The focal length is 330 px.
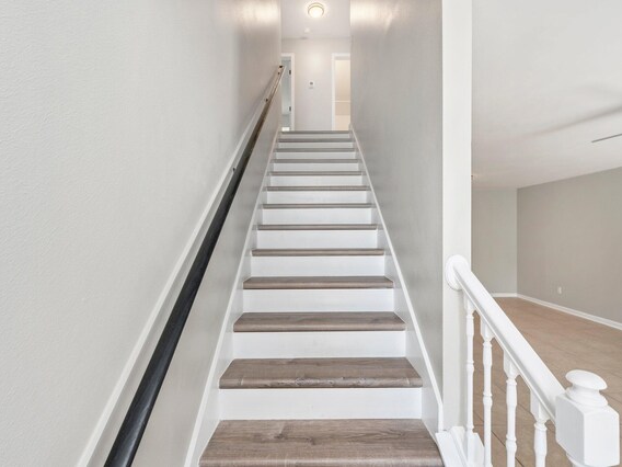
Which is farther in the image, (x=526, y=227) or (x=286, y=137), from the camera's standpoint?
(x=526, y=227)

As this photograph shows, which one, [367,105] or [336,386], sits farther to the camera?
[367,105]

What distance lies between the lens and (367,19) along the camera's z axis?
3100mm

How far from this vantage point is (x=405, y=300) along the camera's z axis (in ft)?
5.65

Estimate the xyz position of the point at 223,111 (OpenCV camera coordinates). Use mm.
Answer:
(-452, -634, 1724)

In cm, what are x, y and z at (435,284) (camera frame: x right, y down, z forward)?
(51, 21, 135)

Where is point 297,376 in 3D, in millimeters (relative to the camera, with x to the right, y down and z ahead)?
(-60, 622, 1444)

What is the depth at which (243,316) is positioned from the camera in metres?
1.82

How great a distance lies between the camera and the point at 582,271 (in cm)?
548

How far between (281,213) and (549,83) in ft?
6.98

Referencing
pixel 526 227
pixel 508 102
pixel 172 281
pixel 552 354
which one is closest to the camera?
pixel 172 281

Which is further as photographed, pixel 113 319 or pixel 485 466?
pixel 485 466

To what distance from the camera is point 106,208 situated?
78 cm

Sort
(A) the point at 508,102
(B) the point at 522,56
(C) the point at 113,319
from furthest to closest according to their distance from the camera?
(A) the point at 508,102, (B) the point at 522,56, (C) the point at 113,319

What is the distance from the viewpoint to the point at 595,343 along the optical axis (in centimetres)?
414

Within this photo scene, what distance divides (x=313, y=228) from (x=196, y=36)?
136 centimetres

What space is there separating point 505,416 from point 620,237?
4268 millimetres

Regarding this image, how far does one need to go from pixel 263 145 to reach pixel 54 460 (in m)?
2.59

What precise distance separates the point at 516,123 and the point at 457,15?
2.31 meters

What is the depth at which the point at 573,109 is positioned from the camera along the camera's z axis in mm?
2759

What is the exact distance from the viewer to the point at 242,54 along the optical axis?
2.17m

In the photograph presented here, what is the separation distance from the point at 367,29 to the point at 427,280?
2.69 metres

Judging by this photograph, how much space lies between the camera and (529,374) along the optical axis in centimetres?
87
